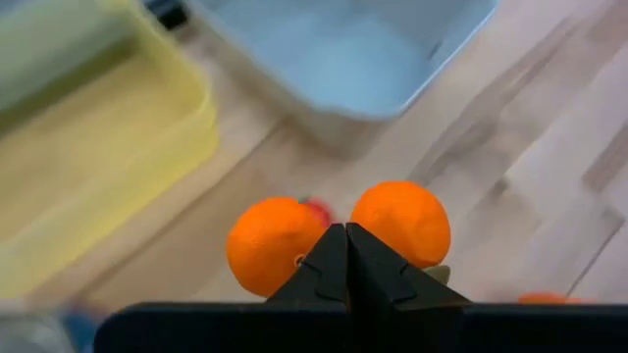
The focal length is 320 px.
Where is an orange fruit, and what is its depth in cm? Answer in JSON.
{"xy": [278, 230], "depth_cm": 11.9}
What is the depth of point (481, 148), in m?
0.251
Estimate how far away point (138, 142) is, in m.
0.236
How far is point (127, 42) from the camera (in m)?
0.241
